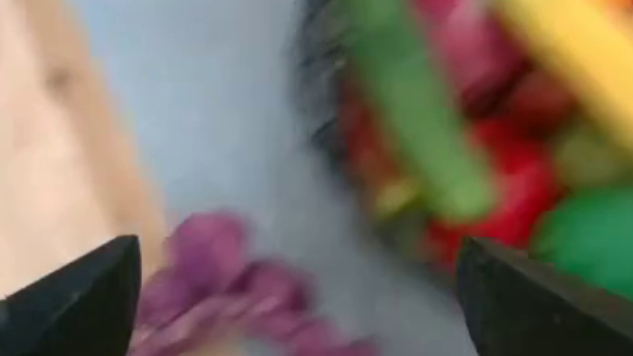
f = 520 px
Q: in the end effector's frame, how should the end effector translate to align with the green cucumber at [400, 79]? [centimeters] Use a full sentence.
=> To aim the arm at the green cucumber at [400, 79], jog it 6.9cm right and 0.4cm up.
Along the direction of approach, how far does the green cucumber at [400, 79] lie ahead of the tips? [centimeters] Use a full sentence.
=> Along the tool axis, the green cucumber at [400, 79] sits beyond the tool tip by 17.3cm.
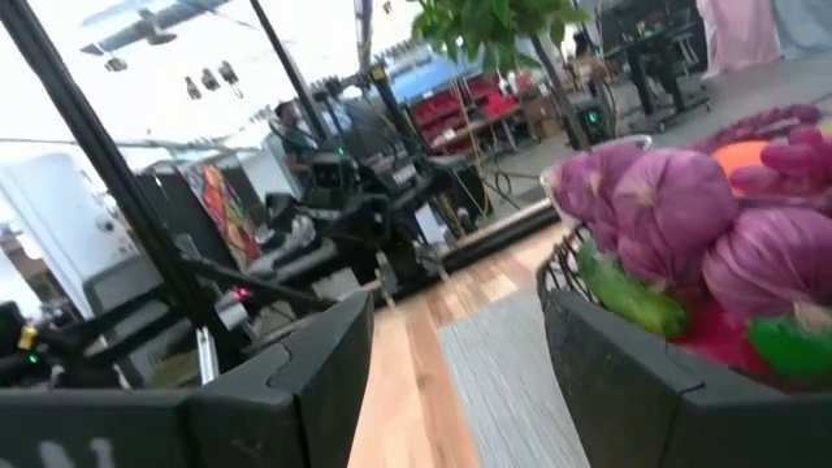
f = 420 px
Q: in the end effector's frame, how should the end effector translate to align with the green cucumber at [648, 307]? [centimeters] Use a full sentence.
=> To aim the arm at the green cucumber at [648, 307], jog it 13.1cm right and 7.5cm down.
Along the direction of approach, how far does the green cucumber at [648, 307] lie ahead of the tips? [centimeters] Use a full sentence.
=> Along the tool axis, the green cucumber at [648, 307] sits beyond the tool tip by 12.9cm.
